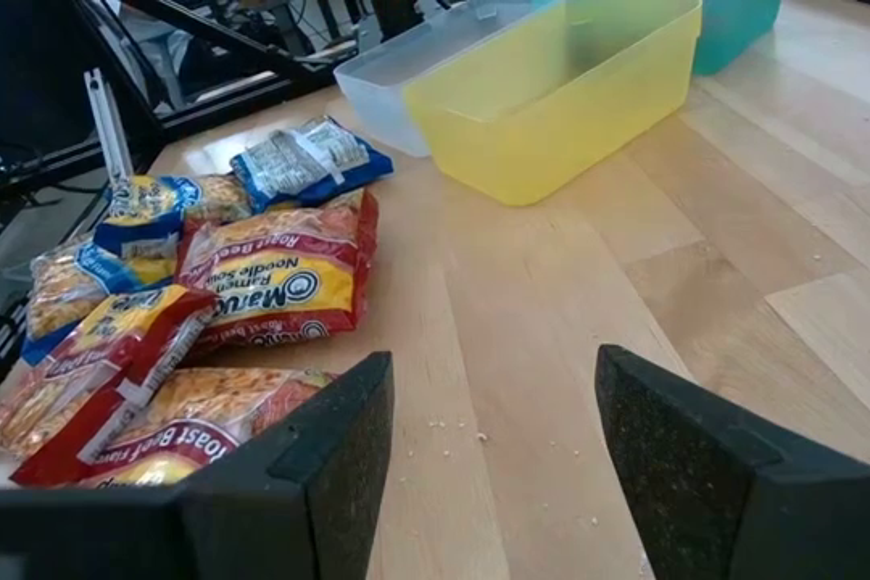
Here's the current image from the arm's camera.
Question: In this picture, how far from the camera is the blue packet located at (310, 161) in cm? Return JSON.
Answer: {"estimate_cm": 42.0}

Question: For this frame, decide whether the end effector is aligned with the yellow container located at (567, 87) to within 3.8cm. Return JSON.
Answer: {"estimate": false}

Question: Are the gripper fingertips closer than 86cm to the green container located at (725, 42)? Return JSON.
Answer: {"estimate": true}

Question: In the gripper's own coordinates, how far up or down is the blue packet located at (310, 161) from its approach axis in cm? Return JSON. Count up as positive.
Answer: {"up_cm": 0.4}

